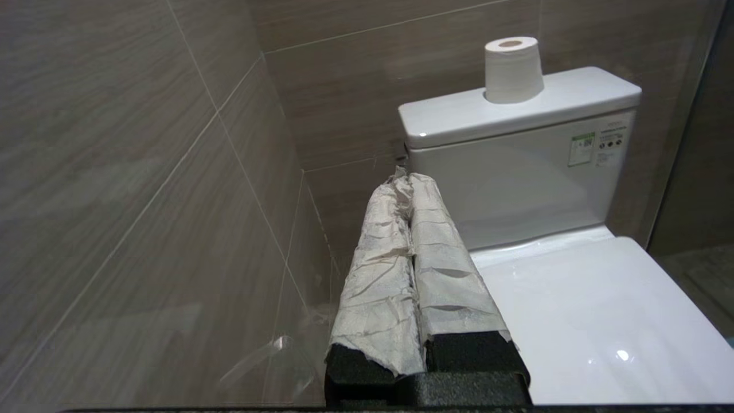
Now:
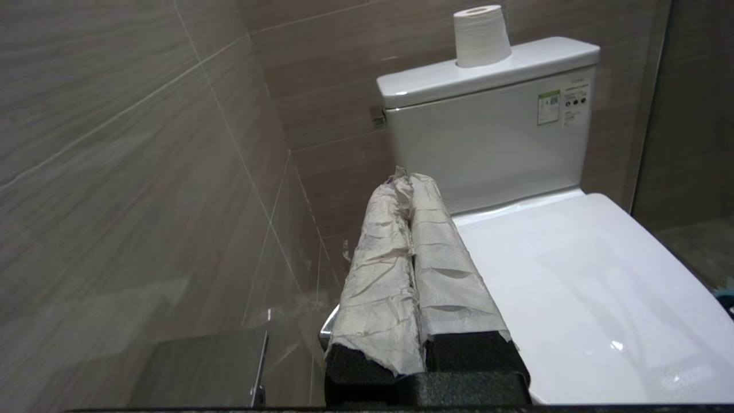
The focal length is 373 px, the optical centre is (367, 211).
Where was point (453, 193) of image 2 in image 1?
[472, 227]
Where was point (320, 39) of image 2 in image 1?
[338, 60]
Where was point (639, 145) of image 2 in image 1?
[664, 172]
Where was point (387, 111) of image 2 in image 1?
[412, 150]
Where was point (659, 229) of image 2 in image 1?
[677, 253]
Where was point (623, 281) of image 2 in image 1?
[654, 347]
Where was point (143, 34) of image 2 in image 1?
[161, 106]
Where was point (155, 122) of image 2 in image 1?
[176, 207]
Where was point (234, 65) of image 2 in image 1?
[250, 98]
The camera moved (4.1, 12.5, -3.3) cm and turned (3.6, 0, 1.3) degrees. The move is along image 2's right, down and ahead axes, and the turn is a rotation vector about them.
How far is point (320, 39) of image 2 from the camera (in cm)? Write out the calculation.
Match in image 1: (338, 60)
Lens distortion: small
Corrected for the turn = (338, 60) rotated by (-3.6, 0, -1.3) degrees = (336, 87)
Shift in y = 87 - 39 = 48 px
Pixels from centre = 87 - 211 = -124 px
Depth = (focal length * move down - pixels from centre * move ahead) / shift = (373 * 12.5 - (-124) * (-3.3)) / 48 = (4662.5 - 409.2) / 48 = 4253.3 / 48 = 88.6 cm
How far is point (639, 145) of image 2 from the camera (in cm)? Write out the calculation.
Match in image 1: (664, 172)
Lens distortion: small
Corrected for the turn = (664, 172) rotated by (-3.6, 0, -1.3) degrees = (662, 189)
Shift in y = 189 - 145 = 44 px
Pixels from centre = 189 - 211 = -22 px
Depth = (focal length * move down - pixels from centre * move ahead) / shift = (373 * 12.5 - (-22) * (-3.3)) / 44 = (4662.5 - 72.6) / 44 = 4589.9 / 44 = 104.3 cm
